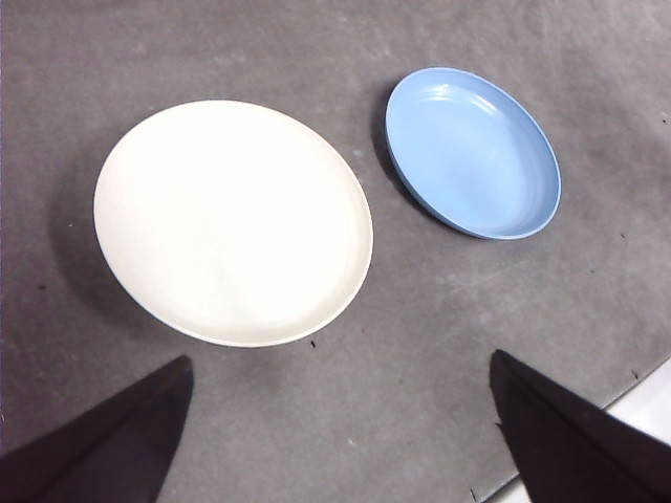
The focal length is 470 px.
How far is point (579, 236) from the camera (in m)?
0.51
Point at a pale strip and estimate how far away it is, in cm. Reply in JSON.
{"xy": [629, 403], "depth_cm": 44.1}
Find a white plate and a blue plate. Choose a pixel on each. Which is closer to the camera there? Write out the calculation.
White plate: pixel (232, 220), depth ~ 37.2 cm
Blue plate: pixel (473, 152), depth ~ 50.5 cm
Compare the depths: 37.2 < 50.5
Closer: white plate
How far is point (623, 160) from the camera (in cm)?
60.3
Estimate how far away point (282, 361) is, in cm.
34.3
